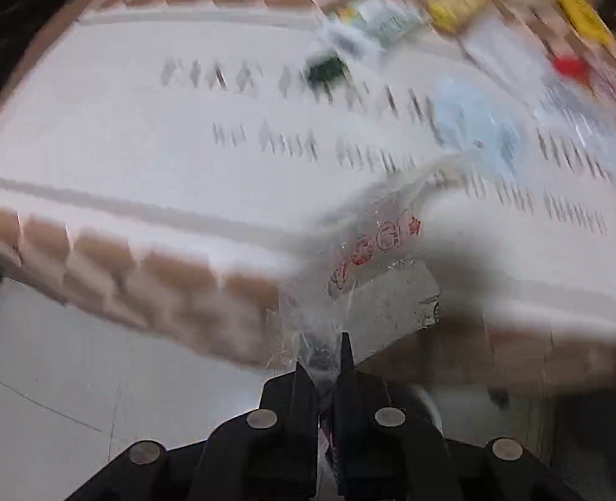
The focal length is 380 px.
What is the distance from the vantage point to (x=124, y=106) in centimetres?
33.1

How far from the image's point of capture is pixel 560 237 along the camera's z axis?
295mm

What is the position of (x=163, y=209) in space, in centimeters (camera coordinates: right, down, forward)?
(-11.9, -3.3, 29.5)

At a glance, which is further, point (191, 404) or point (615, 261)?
point (191, 404)

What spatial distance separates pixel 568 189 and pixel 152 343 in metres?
1.066

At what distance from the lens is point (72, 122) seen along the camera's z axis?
1.064ft

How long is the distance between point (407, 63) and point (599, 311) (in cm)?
31.8

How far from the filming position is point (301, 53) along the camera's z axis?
0.358 m

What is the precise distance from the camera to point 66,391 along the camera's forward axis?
0.961m

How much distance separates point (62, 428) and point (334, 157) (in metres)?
1.195

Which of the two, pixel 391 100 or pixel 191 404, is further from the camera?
pixel 191 404

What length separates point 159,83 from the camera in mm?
342

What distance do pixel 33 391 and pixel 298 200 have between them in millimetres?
1223

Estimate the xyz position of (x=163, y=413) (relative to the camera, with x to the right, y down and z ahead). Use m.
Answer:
(-0.419, 0.468, 0.966)

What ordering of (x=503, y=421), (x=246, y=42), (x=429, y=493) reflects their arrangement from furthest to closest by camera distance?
(x=503, y=421) > (x=246, y=42) > (x=429, y=493)

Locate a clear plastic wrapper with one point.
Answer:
(367, 258)

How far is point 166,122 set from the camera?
324 millimetres

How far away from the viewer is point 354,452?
73 millimetres
